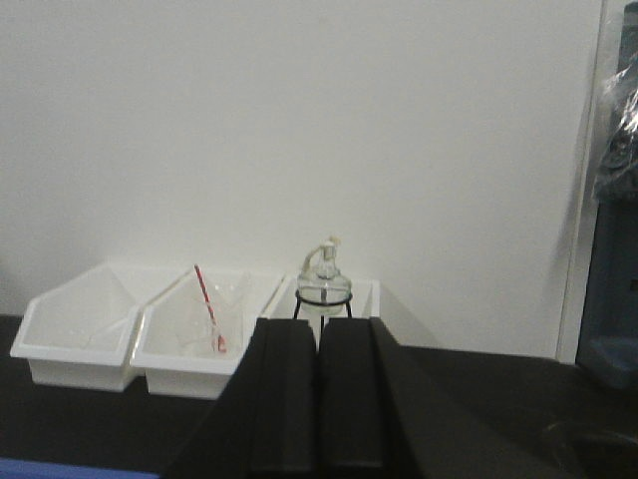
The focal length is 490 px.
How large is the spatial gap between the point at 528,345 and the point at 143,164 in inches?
27.31

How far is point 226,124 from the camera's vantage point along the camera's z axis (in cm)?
78.9

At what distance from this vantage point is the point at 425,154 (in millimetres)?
766

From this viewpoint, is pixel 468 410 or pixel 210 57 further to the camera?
pixel 210 57

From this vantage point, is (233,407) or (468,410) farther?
(468,410)

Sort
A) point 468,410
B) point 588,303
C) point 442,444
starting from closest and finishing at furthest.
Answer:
1. point 442,444
2. point 468,410
3. point 588,303

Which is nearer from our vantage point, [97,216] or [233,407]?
[233,407]

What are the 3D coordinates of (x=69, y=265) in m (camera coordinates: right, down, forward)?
(-0.433, 0.075, 0.866)

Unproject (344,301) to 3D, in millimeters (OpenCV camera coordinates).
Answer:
(36, 109, 680)

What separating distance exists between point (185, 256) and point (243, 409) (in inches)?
31.08

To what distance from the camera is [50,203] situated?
2.768 feet

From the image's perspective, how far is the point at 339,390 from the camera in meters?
0.090

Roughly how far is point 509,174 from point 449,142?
10.4 centimetres

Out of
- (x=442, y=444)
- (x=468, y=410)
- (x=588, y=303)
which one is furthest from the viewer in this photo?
(x=588, y=303)

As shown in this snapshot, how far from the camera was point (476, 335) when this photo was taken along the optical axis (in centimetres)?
81.3

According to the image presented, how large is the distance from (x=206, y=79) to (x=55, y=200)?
1.096 ft

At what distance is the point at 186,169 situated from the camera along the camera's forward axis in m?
0.809

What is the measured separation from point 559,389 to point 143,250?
68.4 cm

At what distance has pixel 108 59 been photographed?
78.6 cm

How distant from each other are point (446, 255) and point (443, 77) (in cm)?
27.6

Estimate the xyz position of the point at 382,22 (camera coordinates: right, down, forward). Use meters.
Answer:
(0.095, -0.297, 0.737)

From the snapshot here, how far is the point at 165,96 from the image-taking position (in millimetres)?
789

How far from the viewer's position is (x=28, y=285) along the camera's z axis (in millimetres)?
882
